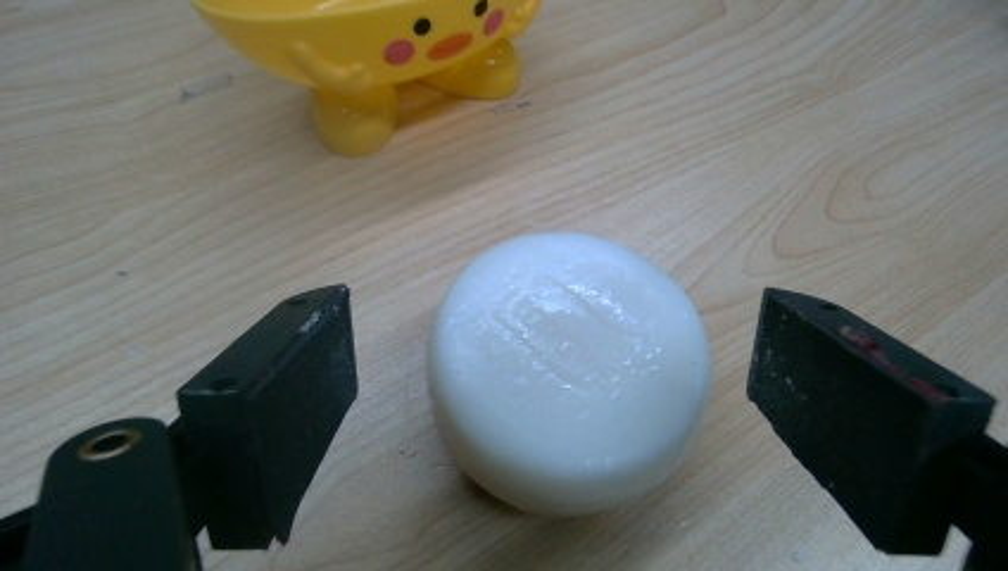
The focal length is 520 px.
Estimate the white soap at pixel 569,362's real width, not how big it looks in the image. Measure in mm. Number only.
62
